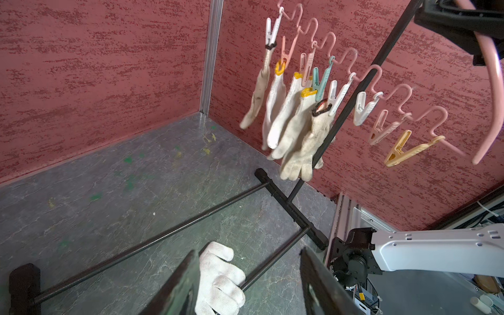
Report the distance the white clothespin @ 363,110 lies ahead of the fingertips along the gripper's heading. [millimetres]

248 millimetres from the fingertips.

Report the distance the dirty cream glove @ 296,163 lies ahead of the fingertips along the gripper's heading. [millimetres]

275 millimetres from the fingertips.

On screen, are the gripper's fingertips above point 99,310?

Yes.

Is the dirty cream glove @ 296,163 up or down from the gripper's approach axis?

Move the gripper down.

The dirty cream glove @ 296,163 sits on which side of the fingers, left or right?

That's right.

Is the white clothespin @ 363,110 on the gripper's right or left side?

That's right.

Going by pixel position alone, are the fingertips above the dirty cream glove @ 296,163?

No.

